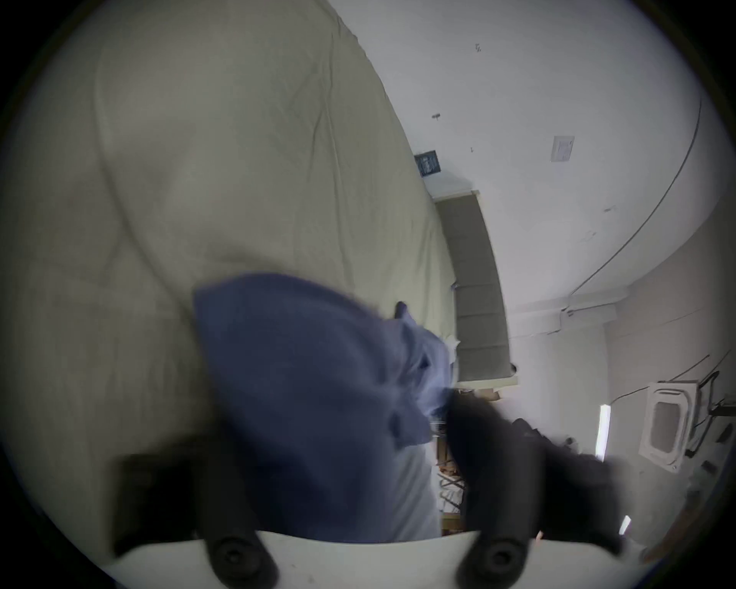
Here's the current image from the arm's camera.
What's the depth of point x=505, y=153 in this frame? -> Approximately 944 mm.
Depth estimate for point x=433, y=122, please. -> Approximately 852 mm.
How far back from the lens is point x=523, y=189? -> Approximately 1154 mm.
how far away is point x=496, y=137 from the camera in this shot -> Approximately 861 mm.
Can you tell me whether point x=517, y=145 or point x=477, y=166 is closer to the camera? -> Point x=517, y=145.
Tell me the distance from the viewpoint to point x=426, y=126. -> Approximately 879 mm.
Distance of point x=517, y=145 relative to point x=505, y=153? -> Approximately 95 mm.
